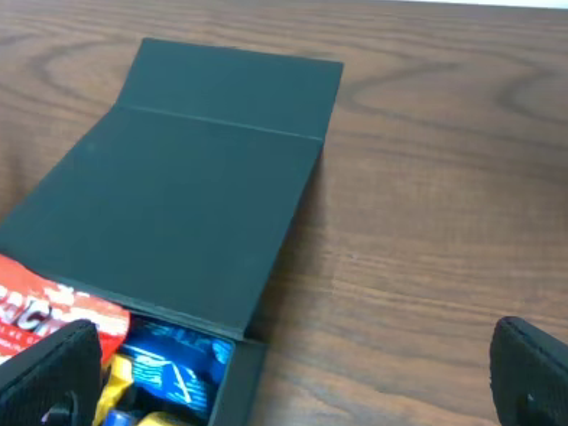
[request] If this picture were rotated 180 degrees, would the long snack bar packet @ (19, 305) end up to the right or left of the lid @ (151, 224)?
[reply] Right
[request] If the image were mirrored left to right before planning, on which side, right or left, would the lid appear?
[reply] Right
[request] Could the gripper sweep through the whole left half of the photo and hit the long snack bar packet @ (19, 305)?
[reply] Yes
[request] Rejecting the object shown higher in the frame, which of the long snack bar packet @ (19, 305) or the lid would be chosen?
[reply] The long snack bar packet
